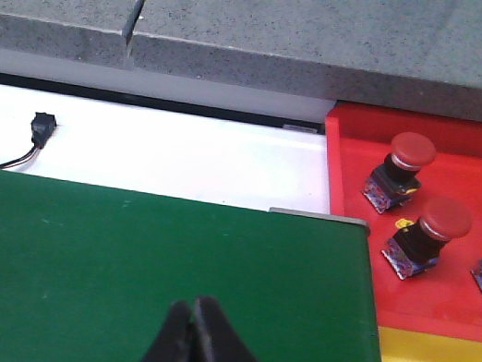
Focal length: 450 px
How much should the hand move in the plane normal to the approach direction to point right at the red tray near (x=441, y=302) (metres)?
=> 0.210 m right; 0.139 m down
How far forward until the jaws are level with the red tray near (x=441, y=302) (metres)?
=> about 0.242 m
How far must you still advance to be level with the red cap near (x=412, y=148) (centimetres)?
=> about 29.0 cm
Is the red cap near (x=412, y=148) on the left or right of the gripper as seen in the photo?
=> right
